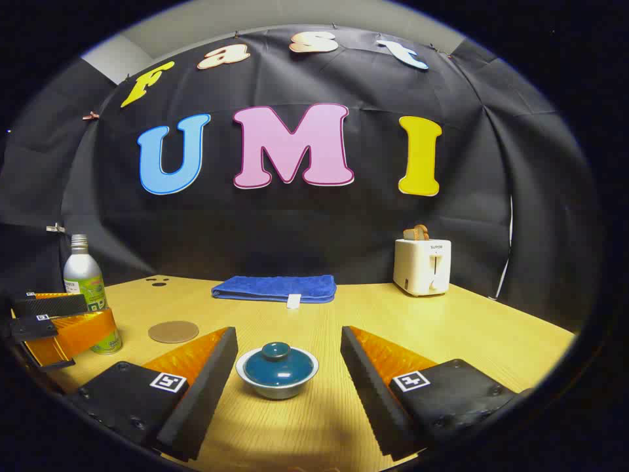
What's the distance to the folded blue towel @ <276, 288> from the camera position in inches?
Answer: 23.8
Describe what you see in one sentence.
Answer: A lidded bowl sits on a light table between two gripper fingers, with a bottle, a round coaster, a blue towel and a white toaster around it, and colourful letters on a black curtain behind.
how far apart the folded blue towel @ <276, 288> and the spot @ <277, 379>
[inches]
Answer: 18.4
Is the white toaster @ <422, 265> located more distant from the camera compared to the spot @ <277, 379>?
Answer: yes
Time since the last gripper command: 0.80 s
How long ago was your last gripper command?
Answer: 0.80 s
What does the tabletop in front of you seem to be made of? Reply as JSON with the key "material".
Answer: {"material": "wood"}
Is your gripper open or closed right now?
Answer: It is open.
